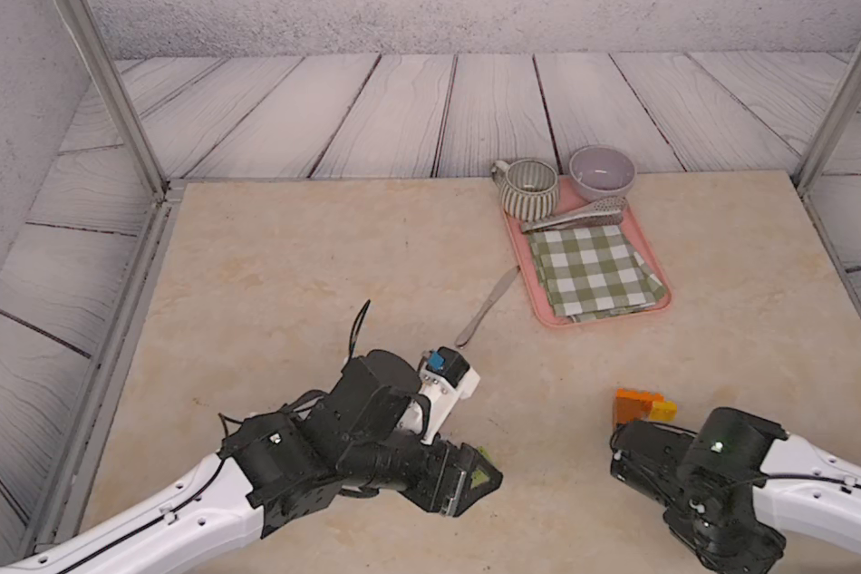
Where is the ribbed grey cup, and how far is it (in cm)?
(529, 189), 112.9 cm
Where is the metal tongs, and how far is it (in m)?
(593, 214), 1.126 m
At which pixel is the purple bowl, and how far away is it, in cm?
(598, 173), 120.5 cm
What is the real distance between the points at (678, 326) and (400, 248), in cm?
45.8
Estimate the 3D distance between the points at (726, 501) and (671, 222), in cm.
68.5
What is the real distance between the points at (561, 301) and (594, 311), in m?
0.052
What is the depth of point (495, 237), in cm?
115.3
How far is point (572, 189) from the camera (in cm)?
118.4
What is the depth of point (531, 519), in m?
0.855
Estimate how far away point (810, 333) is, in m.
1.033
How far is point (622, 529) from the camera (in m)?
0.847
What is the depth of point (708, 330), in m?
1.045
